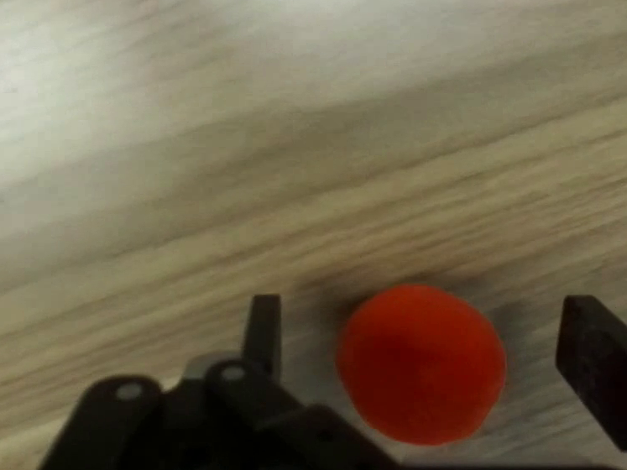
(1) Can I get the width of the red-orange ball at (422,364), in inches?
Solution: 1.7 in
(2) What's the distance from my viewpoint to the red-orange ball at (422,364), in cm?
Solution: 14.8 cm
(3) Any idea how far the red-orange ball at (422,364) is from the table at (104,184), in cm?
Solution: 10.3 cm
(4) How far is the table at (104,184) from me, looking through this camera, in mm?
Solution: 179 mm
